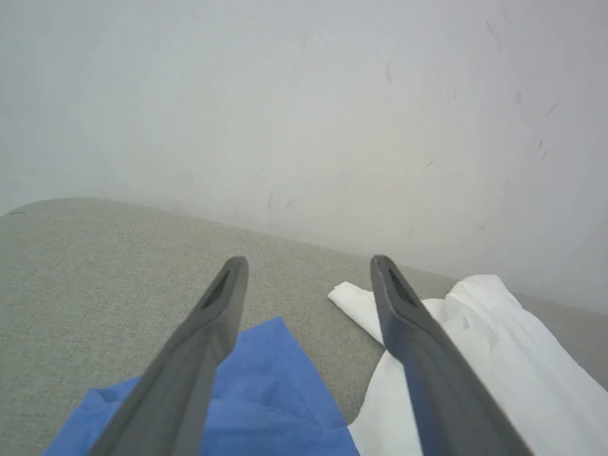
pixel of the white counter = not found
the spot at pixel (x=525, y=238) range from camera (inches) = 22.8
pixel of the wall = (x=323, y=95)
the spot at pixel (x=436, y=149) vs the spot at pixel (x=291, y=297) closest = spot at pixel (x=291, y=297)
